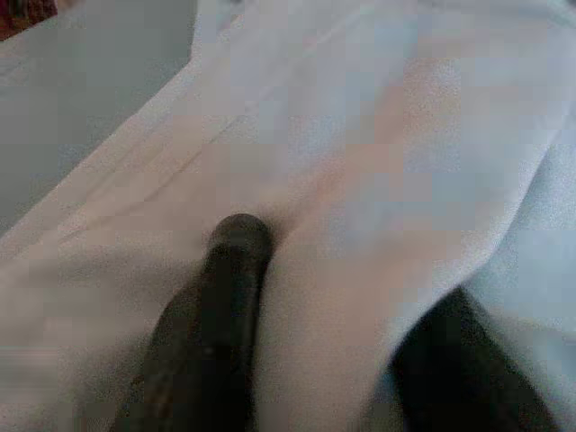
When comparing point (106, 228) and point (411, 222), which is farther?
point (106, 228)

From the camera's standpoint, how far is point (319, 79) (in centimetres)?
10.8

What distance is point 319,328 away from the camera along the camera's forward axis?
63 mm

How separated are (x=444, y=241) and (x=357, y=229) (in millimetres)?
16

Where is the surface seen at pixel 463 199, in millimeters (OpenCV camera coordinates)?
(35, -3, 75)

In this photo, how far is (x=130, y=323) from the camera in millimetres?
79

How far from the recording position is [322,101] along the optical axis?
104 mm

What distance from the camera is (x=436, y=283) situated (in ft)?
0.198

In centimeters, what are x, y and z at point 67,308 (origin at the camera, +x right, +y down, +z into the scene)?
(-5.0, 2.1, 8.0)

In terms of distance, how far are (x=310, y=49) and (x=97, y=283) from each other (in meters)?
0.089

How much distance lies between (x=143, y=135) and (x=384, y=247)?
81mm

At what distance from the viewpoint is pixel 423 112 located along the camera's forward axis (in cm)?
8.7

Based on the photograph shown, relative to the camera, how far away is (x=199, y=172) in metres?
0.100

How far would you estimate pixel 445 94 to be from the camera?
89 millimetres

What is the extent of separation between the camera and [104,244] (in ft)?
0.287

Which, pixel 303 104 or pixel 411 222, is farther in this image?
pixel 303 104

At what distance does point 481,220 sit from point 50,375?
0.091 metres

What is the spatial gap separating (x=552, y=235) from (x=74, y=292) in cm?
10.8

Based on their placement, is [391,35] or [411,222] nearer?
[411,222]

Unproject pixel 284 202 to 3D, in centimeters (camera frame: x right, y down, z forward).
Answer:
(-0.2, -0.3, 9.0)
